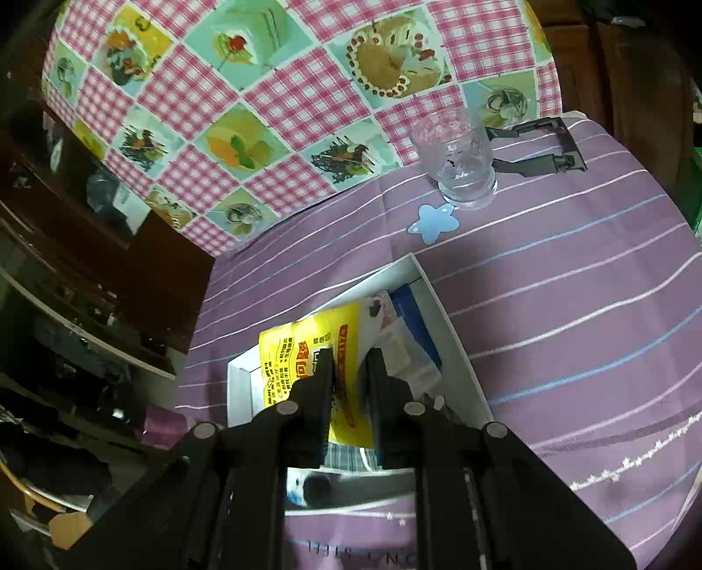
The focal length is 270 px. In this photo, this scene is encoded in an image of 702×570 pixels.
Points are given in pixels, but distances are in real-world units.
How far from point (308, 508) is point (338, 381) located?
0.16 meters

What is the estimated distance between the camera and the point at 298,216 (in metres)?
0.49

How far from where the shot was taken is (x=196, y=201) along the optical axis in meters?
0.44

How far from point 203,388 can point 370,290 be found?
1.170 feet

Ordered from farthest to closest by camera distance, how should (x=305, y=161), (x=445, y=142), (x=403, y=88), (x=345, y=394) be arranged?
(x=305, y=161) → (x=403, y=88) → (x=445, y=142) → (x=345, y=394)

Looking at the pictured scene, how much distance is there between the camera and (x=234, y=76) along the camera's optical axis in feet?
0.76

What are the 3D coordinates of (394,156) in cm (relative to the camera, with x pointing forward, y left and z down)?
(37.9, -7.3, -20.5)

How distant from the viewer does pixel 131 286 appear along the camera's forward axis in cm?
77.6

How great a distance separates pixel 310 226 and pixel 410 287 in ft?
0.79

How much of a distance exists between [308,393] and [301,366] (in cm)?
4.7

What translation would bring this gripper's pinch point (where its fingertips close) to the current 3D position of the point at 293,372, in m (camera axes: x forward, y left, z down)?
(0.008, 0.030, 0.008)

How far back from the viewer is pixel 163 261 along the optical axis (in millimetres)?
649

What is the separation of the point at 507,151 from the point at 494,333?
0.814 feet

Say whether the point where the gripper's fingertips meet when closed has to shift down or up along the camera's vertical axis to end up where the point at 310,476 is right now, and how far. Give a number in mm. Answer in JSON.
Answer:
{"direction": "down", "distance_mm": 118}

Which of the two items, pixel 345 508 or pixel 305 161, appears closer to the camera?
pixel 345 508

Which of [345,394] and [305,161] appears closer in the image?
[345,394]

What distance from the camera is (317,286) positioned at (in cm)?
36.3

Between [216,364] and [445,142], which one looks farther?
[216,364]

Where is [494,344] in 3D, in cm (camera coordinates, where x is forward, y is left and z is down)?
(19.7, -12.1, 4.6)

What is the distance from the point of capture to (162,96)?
23.2 centimetres

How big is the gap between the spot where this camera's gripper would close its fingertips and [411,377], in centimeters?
5.6

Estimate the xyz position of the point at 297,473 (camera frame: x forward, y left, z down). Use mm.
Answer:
(193, 44, 162)

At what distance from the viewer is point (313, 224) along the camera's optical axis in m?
0.45

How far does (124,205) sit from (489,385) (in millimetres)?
832

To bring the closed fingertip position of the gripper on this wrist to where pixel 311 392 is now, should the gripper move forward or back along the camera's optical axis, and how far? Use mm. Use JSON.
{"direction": "back", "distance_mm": 40}

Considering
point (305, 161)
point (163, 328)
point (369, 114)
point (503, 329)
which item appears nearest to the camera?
point (503, 329)

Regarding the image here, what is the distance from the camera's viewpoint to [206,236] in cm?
53.1
